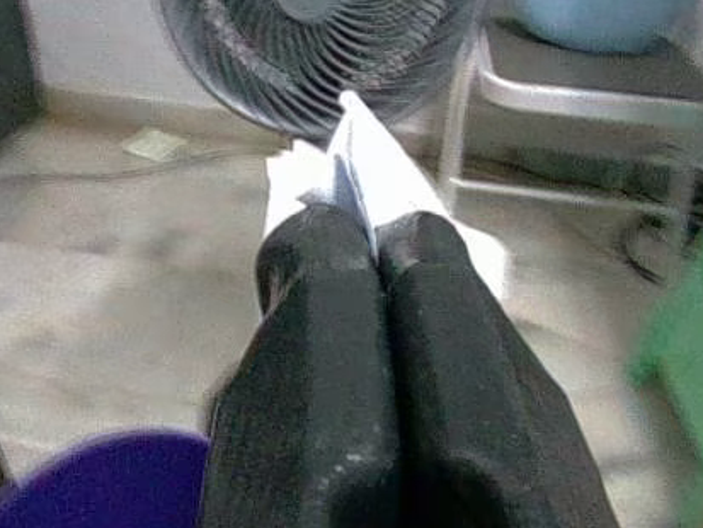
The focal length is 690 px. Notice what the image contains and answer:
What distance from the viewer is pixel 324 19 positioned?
0.52 meters

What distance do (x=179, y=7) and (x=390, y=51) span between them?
171 millimetres

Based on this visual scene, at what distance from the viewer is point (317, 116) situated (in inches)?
22.13

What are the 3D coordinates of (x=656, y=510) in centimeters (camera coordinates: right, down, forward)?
(39.4, 31.8, 95.3)

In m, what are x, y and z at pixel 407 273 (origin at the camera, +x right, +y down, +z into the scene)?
(0.006, 0.001, 0.077)

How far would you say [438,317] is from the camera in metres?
0.07

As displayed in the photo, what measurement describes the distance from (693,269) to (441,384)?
1.00m

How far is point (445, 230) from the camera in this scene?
0.09 metres

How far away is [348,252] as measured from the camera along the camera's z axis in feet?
0.26

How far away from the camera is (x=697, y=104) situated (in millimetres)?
1009

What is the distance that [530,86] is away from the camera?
1.01 metres

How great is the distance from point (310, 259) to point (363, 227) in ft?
0.05

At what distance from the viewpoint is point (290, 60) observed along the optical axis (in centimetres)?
54.8

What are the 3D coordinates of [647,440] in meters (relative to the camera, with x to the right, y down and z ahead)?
(0.418, 0.248, 1.029)

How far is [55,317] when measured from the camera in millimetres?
1113
